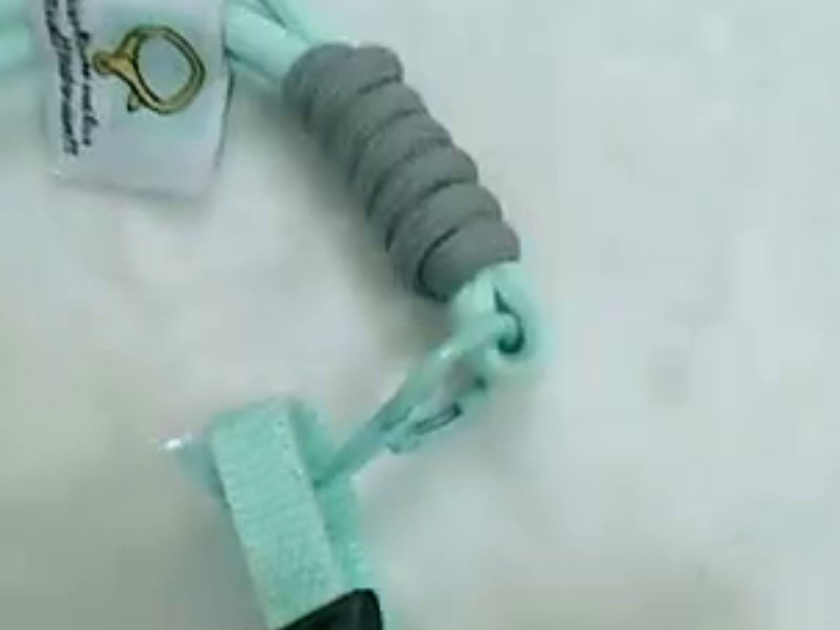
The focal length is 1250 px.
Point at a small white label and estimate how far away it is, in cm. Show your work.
Position in the image: (131, 31)
Opposite edges: (46, 85), (229, 73)
Size in pixels = √((229 - 46)² + (85 - 73)²) = 183 px
Actual size ≈ 2.8 cm
Distance from the camera = focal length · actual size / size in pixels = 1250 · 2.8 / 183 = 19.1 cm
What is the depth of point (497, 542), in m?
0.174
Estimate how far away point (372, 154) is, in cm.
17.6
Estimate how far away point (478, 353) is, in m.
0.169
